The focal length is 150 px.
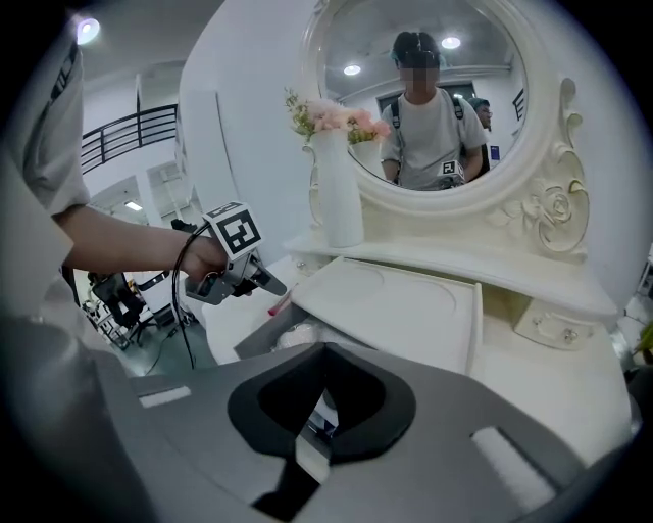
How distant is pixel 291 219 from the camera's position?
0.622 metres

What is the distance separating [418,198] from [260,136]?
0.653 metres

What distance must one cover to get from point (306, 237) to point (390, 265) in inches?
11.05

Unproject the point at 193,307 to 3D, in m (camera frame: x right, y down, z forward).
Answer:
(-0.869, 0.291, 0.799)

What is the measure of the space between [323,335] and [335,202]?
24.9 centimetres

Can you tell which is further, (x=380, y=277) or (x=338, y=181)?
(x=338, y=181)

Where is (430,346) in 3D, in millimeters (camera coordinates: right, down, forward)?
(98, 80, 120)

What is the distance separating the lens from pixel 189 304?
0.789 meters

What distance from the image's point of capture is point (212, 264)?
0.205m

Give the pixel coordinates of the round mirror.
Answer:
(429,91)

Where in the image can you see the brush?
[278, 304]

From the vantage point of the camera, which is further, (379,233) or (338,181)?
(379,233)

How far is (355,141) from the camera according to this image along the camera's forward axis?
0.348 m

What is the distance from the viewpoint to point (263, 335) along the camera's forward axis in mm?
209

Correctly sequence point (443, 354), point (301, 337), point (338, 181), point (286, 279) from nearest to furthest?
point (443, 354) < point (301, 337) < point (338, 181) < point (286, 279)

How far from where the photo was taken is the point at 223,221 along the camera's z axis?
0.618ft

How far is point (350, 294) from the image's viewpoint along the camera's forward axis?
217 mm

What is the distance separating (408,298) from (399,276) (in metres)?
0.052

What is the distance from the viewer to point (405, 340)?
0.135m
